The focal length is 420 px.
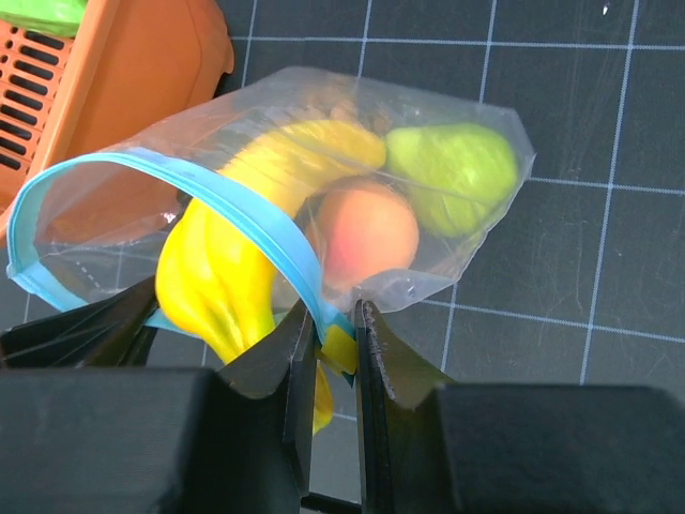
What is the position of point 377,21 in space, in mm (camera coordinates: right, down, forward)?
(29, -202, 360)

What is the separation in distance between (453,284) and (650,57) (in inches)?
8.90

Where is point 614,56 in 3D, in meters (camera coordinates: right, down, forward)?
(0.208, -0.154, 0.319)

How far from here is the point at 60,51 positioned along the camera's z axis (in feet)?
1.333

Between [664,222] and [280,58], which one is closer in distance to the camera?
[664,222]

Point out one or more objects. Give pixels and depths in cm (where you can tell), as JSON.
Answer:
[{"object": "teal zipper", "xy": [246, 209], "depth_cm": 12.7}, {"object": "bag", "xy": [139, 161]}]

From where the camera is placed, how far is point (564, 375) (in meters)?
0.320

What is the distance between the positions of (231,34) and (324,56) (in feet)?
0.312

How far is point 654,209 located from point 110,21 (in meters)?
0.382

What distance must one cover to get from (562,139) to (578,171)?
1.11 inches

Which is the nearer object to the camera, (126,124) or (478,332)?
(126,124)

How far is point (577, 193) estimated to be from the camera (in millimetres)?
322

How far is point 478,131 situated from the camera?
0.334 meters

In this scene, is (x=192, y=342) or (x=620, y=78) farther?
(x=192, y=342)

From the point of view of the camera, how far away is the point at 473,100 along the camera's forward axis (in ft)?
1.117

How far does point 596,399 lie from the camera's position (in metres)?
0.033

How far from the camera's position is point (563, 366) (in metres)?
0.321

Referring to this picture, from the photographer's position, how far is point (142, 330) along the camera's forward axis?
0.703ft
